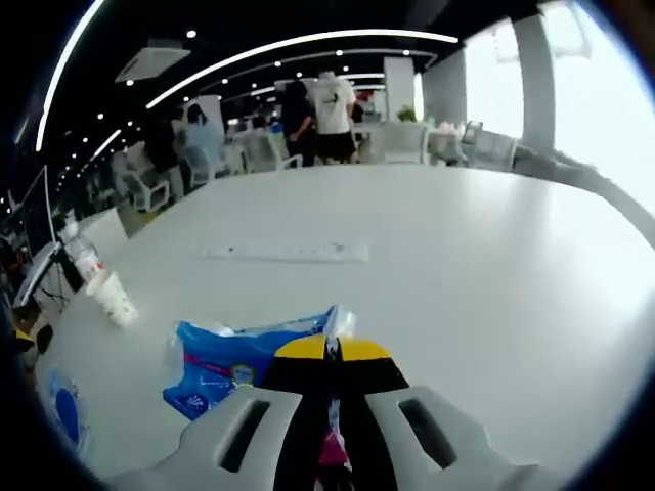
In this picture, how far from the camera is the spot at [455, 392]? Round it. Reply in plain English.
The camera is 0.13 meters from the spot at [455, 392].
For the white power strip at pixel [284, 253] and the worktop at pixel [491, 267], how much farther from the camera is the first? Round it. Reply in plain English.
That's about 0.09 meters.
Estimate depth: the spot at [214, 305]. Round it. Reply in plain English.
I'd say 0.25 meters.
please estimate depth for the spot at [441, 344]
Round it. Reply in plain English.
Approximately 0.18 meters.
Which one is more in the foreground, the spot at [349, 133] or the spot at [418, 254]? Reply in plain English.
The spot at [418, 254] is nearer the lens.
